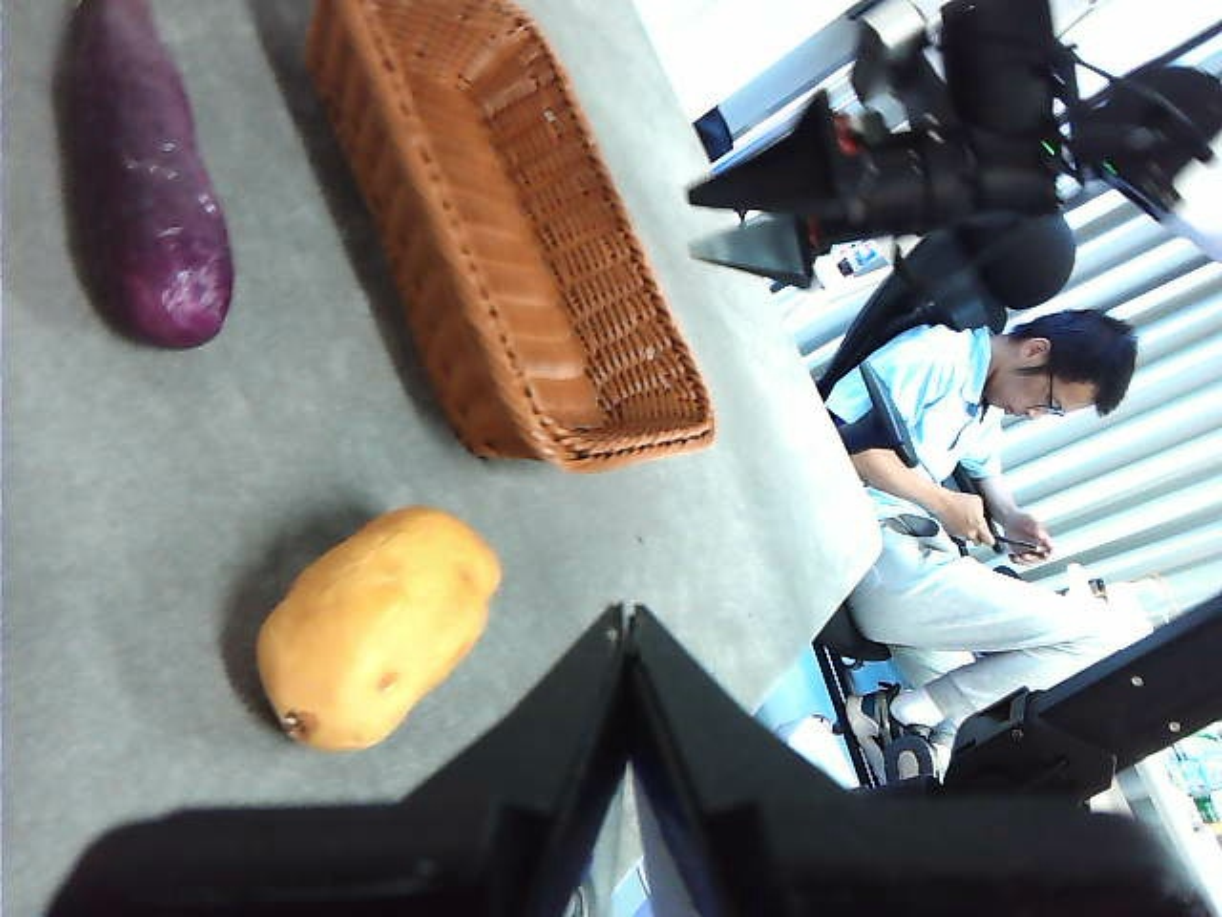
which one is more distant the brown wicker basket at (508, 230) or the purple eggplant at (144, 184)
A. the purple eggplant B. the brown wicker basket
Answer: B.
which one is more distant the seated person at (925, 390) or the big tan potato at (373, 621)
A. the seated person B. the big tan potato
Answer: A.
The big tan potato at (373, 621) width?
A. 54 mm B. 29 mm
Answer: A.
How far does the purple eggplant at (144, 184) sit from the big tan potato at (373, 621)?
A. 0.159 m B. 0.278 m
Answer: A.
